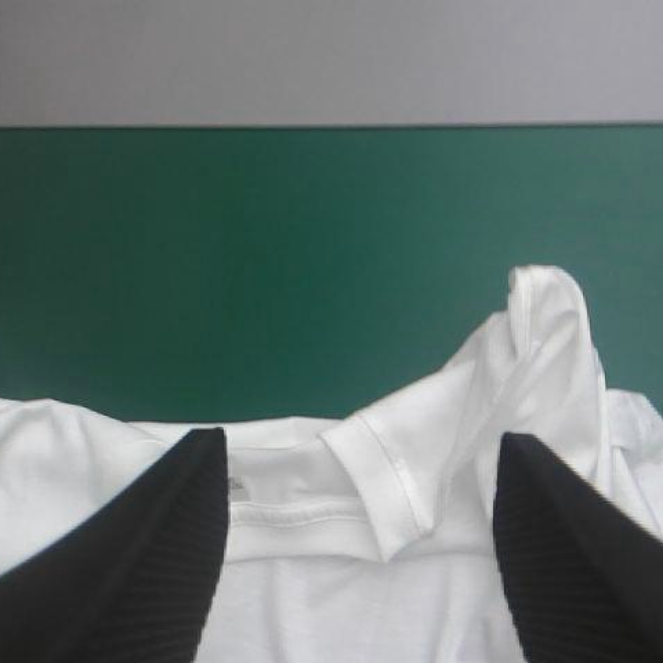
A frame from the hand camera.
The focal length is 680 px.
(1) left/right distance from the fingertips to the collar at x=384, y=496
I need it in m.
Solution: right 0.012
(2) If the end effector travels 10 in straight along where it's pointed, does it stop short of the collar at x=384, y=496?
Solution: no
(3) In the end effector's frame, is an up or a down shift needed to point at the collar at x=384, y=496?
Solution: down
